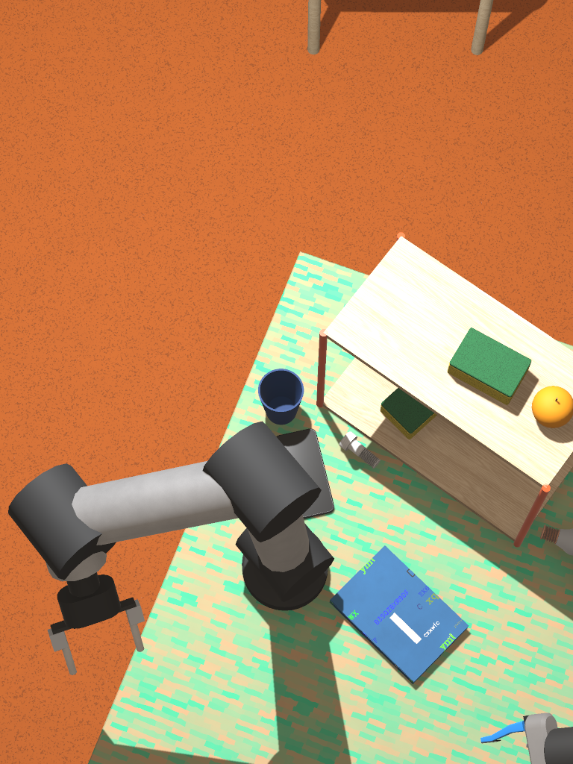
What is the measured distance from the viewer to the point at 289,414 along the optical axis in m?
2.70

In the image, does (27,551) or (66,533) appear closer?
(66,533)

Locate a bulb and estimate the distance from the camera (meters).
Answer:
(559, 538), 2.658 meters

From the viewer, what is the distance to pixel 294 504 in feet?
6.83

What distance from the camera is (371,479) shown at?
2.73m

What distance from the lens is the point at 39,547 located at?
218.2 cm

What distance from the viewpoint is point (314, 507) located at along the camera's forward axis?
270.3 cm

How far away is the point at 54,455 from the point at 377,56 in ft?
3.92

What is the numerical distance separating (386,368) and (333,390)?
0.33 m

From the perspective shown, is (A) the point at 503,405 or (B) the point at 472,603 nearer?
(A) the point at 503,405

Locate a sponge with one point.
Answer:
[489,365]

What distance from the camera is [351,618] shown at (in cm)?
262.9

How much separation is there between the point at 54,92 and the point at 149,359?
69.7 centimetres

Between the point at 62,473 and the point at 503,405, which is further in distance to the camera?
the point at 503,405

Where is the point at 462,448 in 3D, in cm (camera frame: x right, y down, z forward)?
(29.3, 11.1, 273.4)

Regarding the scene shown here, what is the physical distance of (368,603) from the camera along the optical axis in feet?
8.65

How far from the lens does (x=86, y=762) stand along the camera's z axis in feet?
10.75

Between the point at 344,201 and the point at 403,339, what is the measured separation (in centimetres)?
128.1

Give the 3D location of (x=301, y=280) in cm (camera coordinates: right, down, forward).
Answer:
(2.6, -17.6, 285.0)
